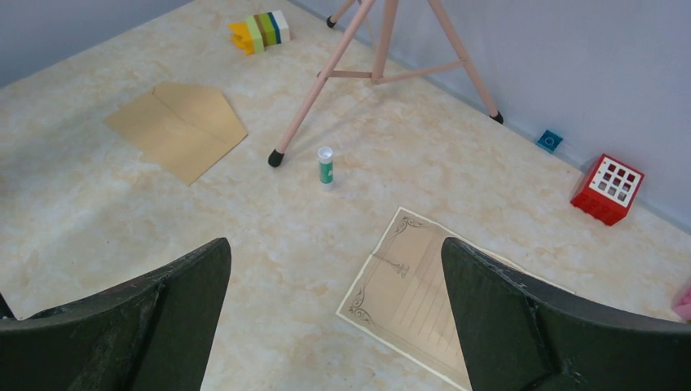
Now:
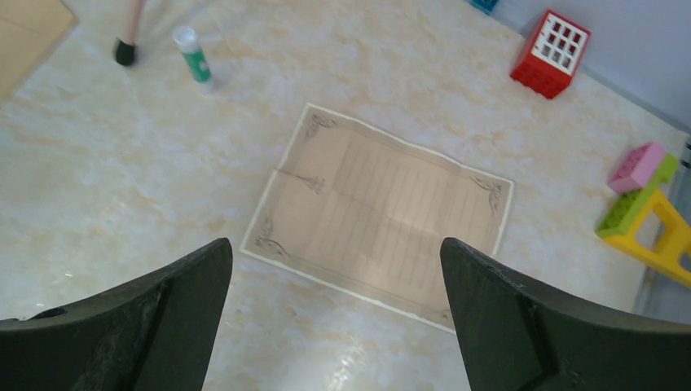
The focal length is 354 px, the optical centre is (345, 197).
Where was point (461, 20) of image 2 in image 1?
[527, 156]
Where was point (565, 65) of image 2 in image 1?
[621, 199]
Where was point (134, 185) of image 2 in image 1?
[266, 250]
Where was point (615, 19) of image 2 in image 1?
[665, 166]
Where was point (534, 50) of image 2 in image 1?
[591, 184]
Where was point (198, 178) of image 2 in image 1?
[312, 252]
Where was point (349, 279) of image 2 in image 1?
[422, 353]
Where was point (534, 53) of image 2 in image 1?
[591, 186]
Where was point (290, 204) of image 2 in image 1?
[379, 282]
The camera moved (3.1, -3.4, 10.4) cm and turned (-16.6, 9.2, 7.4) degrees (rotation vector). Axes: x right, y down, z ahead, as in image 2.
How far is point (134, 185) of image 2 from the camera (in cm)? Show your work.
In image 1: (266, 250)
Lens distortion: small
With the camera's turn undone = (266, 250) rotated by (16.6, -9.2, -7.4) degrees = (205, 161)
Shift in x = 205 − 134 = 71 px
Pixels from centre = 205 − 345 = -140 px
Depth = (focal length × move right − pixels from centre × move ahead) / shift = (354 × 3.1 − (-140) × 10.4) / 71 = (1097.4 − (-1456)) / 71 = 2553.4 / 71 = 36.0 cm
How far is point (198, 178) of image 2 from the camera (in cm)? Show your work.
In image 1: (312, 252)
Lens distortion: small
With the camera's turn undone = (312, 252) rotated by (16.6, -9.2, -7.4) degrees = (254, 157)
Shift in x = 254 − 198 = 56 px
Pixels from centre = 254 − 345 = -91 px
Depth = (focal length × move right − pixels from centre × move ahead) / shift = (354 × 3.1 − (-91) × 10.4) / 56 = (1097.4 − (-946.4)) / 56 = 2043.8 / 56 = 36.5 cm
